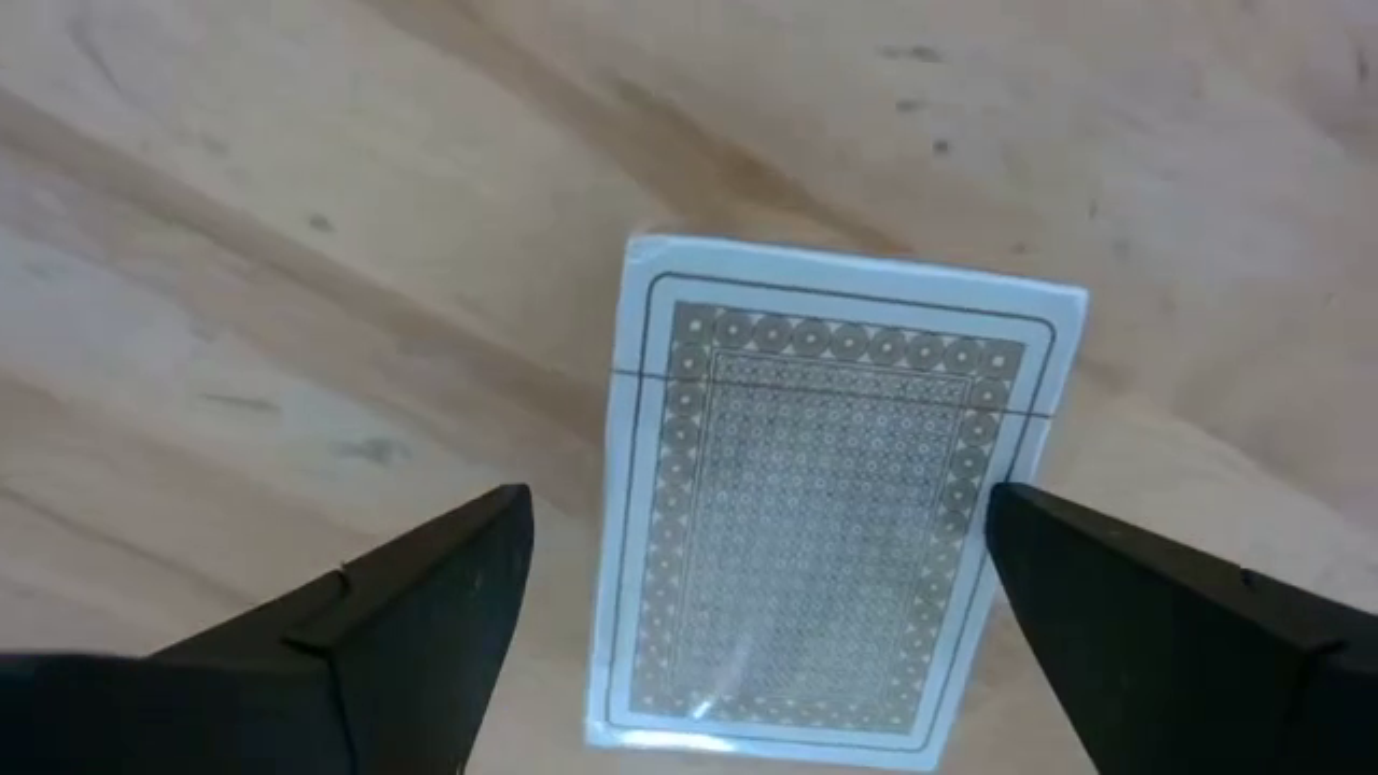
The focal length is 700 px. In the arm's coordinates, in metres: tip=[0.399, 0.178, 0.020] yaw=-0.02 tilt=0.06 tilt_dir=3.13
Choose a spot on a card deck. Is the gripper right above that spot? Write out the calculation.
Card deck: at (830, 506)
Going straight down, the gripper lands at: (759, 507)
Gap right in the image ≈ 0.011 m
Gap up in the image ≈ 0.000 m
Image right, in the arm's axes = (cos(yaw), sin(yaw)) = (cos(-0.02), sin(-0.02)) = (1.000, -0.020)
Image up, in the arm's axes = (-sin(yaw), cos(yaw)) = (0.020, 1.000)
Move = gap right × image right + gap up × image up = 0.011 × (1.000, -0.020) + 0.000 × (0.020, 1.000) = (0.011, 0.000) m
New position = tip + move = (0.399, 0.178) + (0.011, 0.000) = (0.410, 0.178) m
Length of the move = √(0.011² + 0.000²) = 0.011 m
Lined up (within 0.02 m)? 0.011 < 0.02, so yes
